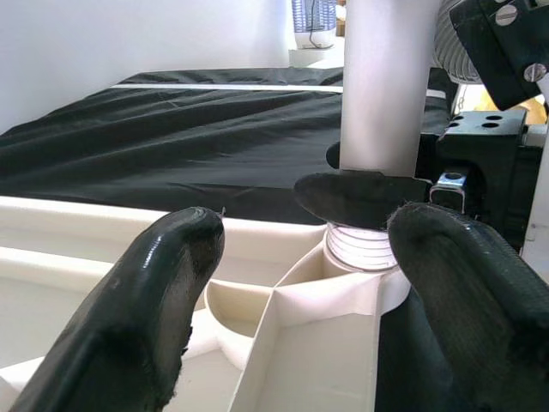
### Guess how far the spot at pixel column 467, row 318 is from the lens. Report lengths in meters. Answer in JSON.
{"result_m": 0.067}

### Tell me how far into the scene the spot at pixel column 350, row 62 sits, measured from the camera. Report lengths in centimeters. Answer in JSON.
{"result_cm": 13.1}

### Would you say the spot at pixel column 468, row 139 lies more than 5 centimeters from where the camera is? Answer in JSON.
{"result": true}

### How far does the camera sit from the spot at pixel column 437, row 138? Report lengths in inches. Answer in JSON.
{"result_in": 5.3}

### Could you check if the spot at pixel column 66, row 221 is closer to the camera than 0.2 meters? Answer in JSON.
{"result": false}

